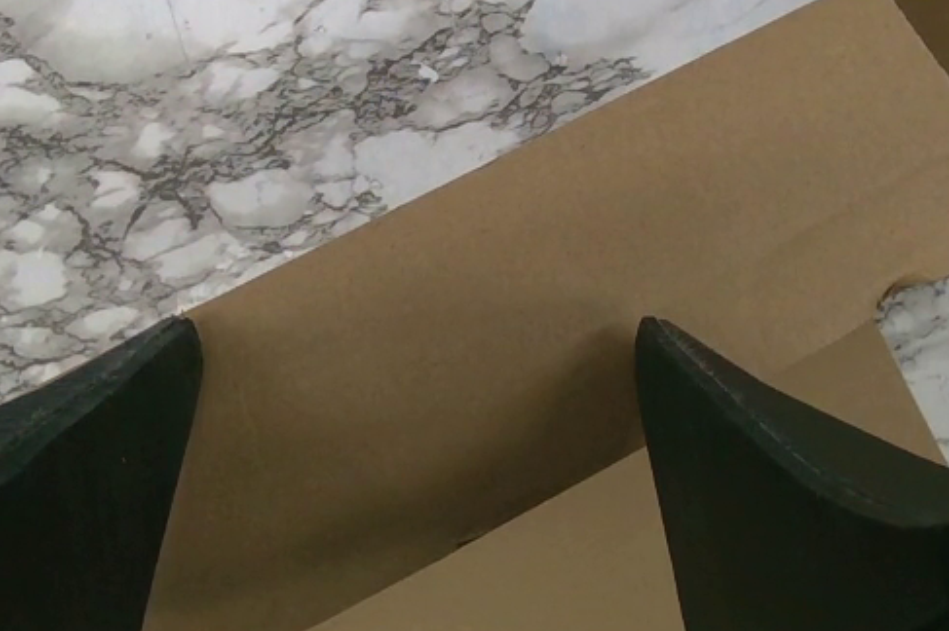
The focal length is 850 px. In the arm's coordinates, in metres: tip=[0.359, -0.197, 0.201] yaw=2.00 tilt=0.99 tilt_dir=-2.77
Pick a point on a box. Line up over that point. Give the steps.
Box: at (468, 406)
Going straight down, the gripper lands at: (414, 336)
Gap right in the image ≈ 0.010 m
Gap up in the image ≈ -0.012 m
Image right, in the arm's axes = (cos(yaw), sin(yaw)) = (cos(2.00), sin(2.00)) = (-0.416, 0.909)
Image up, in the arm's axes = (-sin(yaw), cos(yaw)) = (-0.909, -0.416)
Move = gap right × image right + gap up × image up = 0.010 × (-0.416, 0.909) + (-0.012) × (-0.909, -0.416) = (0.007, 0.014) m
New position = tip + move = (0.359, -0.197) + (0.007, 0.014) = (0.366, -0.183) m
Distance to move = √(0.007² + 0.014²) = 0.016 m
Lined up before the move (within 0.02 m)? 0.016 < 0.02, so yes
